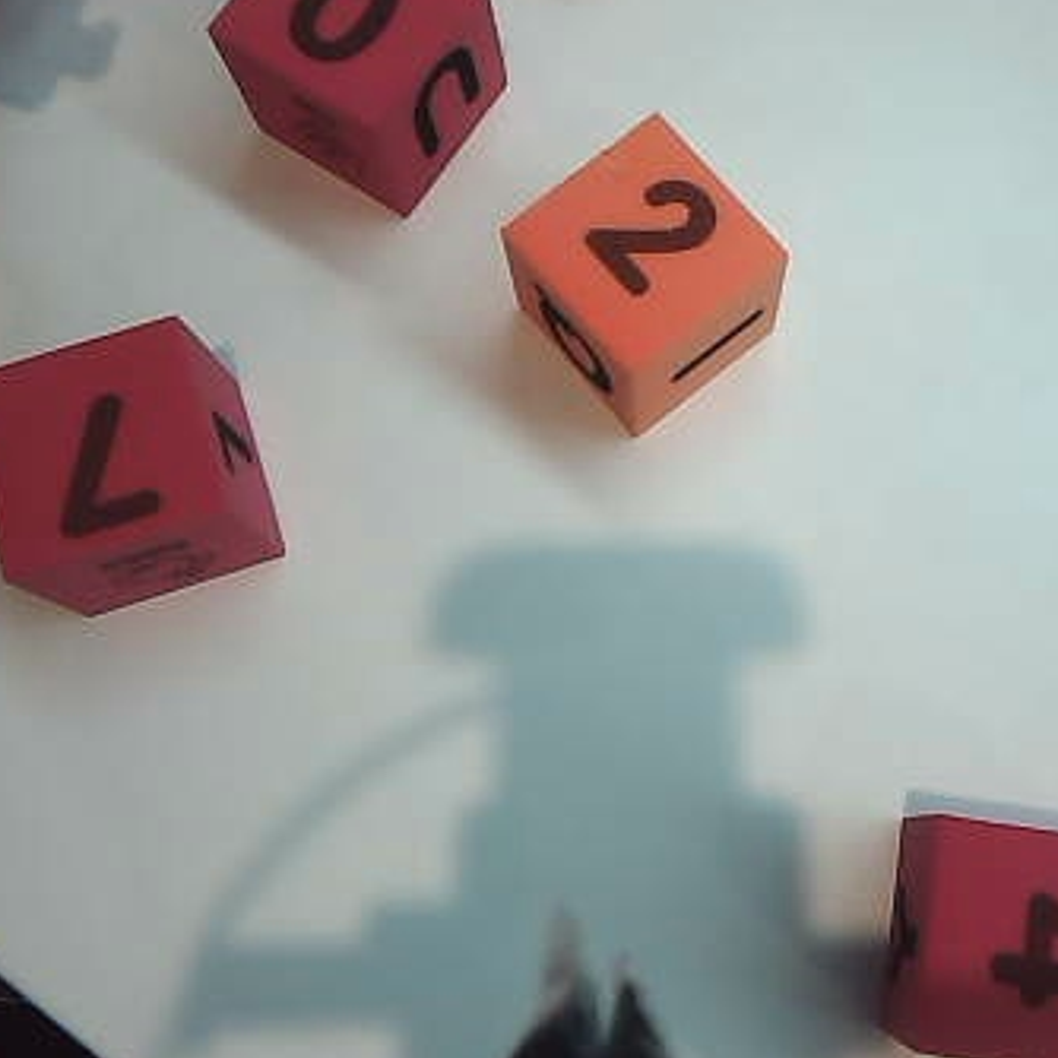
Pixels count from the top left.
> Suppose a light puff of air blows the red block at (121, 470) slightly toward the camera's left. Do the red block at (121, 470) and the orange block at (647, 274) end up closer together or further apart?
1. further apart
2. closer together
1
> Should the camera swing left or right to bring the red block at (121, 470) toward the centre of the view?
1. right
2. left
2
